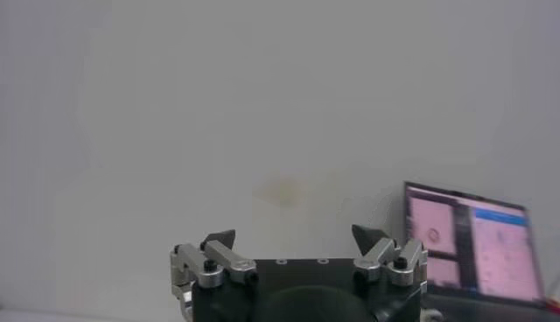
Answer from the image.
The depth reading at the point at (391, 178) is 27.9 inches.
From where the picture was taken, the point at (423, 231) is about 25.7 inches away.
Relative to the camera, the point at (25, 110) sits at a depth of 22.5 inches.
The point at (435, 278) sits 24.3 inches from the camera.
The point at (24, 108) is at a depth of 22.5 inches.
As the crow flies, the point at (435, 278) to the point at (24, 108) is 36.3 inches.
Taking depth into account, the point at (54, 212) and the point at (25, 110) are 8.3 inches apart.
